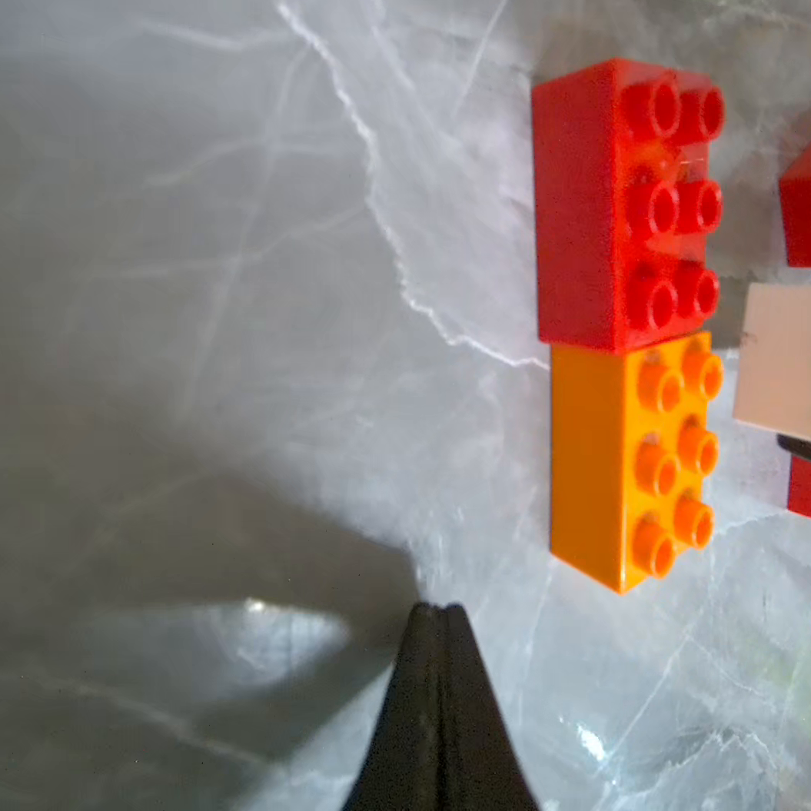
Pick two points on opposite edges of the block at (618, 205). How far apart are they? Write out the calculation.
Physical span ≈ 3.7 cm
Edge pixels: (535, 208), (721, 203)
Span in pixels = √((721 − 535)² + (208 − 203)²) = 186 px
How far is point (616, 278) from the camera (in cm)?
9.4
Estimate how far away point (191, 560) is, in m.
0.07
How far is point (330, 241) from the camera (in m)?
0.08
